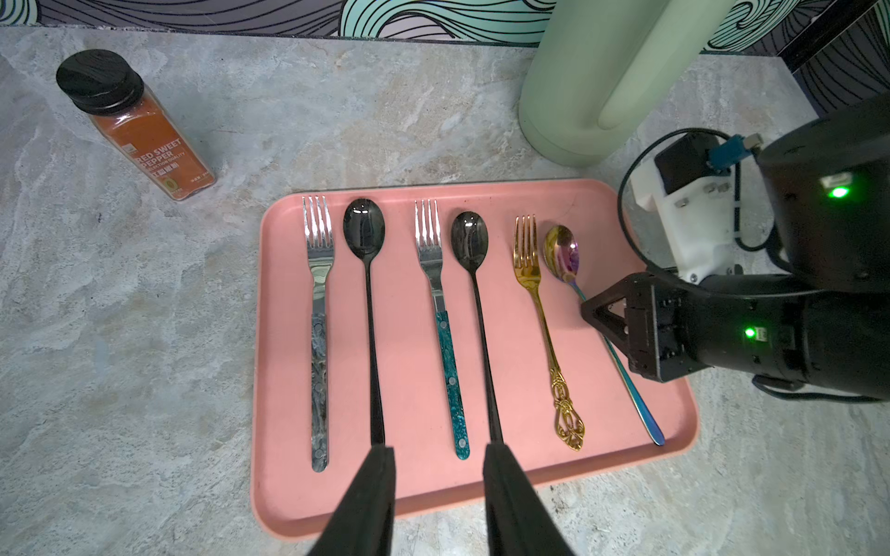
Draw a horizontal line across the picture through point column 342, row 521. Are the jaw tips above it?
Yes.
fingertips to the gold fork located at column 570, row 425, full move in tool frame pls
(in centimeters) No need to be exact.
Go 11 centimeters to the right, 14 centimeters down and 13 centimeters forward.
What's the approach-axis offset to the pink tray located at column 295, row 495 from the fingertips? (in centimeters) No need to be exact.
Around 8 centimeters to go.
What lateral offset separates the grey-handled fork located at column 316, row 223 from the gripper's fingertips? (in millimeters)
About 121 millimeters to the left, I think.
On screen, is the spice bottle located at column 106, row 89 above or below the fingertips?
In the picture, the spice bottle located at column 106, row 89 is above the fingertips.
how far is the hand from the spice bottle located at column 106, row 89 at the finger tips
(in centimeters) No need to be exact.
The gap is 31 centimeters.
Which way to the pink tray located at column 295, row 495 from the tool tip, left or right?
Should be left.
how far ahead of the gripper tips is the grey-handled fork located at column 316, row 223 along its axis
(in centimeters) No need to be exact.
Around 23 centimeters forward.
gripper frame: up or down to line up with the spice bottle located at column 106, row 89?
The gripper should go up.
